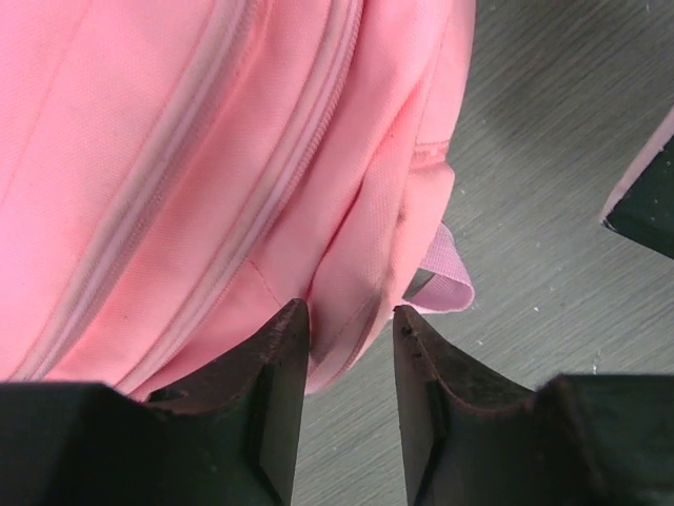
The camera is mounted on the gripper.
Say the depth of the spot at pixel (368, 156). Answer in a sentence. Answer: Judging by eye, the spot at pixel (368, 156) is 5.4 inches from the camera.
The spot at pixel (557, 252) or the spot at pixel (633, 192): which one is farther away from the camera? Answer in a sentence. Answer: Of the spot at pixel (557, 252) and the spot at pixel (633, 192), the one sitting further away is the spot at pixel (557, 252).
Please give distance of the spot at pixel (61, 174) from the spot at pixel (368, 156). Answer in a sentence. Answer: The straight-line distance between the spot at pixel (61, 174) and the spot at pixel (368, 156) is 3.4 inches.
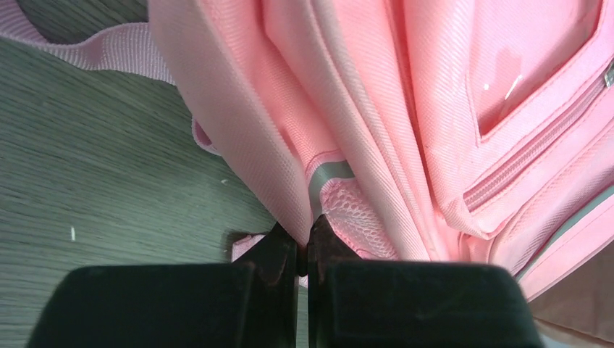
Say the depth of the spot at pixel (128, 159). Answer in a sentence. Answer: Judging by eye, the spot at pixel (128, 159) is 5.4 inches from the camera.
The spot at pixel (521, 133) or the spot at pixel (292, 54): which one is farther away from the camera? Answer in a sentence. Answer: Of the spot at pixel (521, 133) and the spot at pixel (292, 54), the one sitting further away is the spot at pixel (521, 133).
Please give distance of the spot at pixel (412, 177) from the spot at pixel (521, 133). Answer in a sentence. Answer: The straight-line distance between the spot at pixel (412, 177) and the spot at pixel (521, 133) is 3.9 inches.
